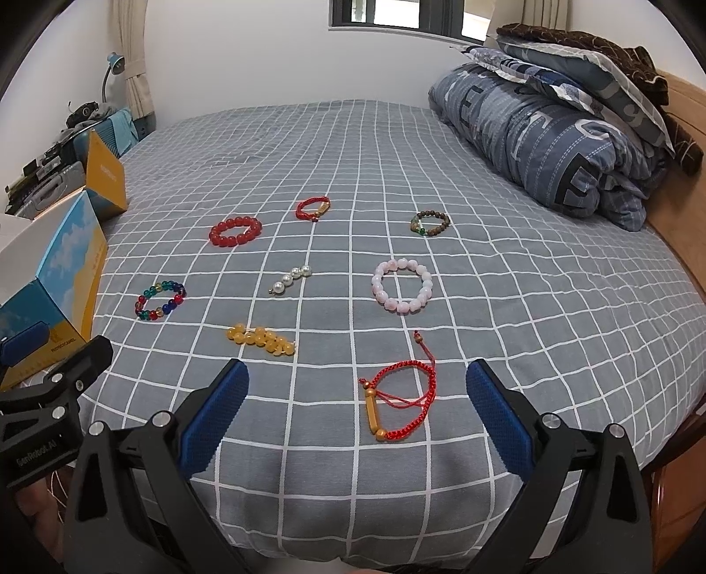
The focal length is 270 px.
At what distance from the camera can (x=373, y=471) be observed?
15.0 cm

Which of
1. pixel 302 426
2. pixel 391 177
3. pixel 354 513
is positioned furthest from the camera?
pixel 391 177

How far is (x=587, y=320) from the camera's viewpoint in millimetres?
242

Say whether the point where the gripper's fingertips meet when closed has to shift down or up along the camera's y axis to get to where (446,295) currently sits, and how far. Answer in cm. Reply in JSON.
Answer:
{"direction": "up", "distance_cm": 2.8}

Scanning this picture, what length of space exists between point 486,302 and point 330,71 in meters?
1.190

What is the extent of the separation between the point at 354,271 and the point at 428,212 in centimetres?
17.3

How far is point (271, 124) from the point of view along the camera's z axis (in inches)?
34.26

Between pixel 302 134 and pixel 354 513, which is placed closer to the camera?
pixel 354 513

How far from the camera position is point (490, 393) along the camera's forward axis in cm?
9.0

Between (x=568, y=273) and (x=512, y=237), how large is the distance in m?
0.104

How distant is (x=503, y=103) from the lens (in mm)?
527

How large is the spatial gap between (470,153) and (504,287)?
0.655m

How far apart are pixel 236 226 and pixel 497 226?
40.0cm

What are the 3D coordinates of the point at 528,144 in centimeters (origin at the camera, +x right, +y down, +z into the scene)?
(36.8, -31.4, 45.2)

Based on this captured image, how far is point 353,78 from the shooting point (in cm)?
94.1

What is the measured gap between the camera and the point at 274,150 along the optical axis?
26.57 inches

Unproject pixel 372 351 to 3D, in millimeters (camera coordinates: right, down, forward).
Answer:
(10, 55, 229)

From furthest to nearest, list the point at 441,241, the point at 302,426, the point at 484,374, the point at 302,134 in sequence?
the point at 302,134, the point at 441,241, the point at 302,426, the point at 484,374

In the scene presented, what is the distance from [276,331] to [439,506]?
0.648 ft

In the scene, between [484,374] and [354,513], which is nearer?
[484,374]

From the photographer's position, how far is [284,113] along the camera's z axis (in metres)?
0.941

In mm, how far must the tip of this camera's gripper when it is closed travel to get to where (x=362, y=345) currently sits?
104

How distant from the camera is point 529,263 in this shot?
1.041ft

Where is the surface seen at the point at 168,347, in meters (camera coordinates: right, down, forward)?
(-0.185, 0.057, 0.209)

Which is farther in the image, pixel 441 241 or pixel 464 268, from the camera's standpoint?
pixel 441 241

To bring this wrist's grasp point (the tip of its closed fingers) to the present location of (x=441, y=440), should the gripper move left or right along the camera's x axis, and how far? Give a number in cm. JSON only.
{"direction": "right", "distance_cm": 5.6}

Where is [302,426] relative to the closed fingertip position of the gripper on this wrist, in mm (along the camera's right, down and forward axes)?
(-43, 63, 44)
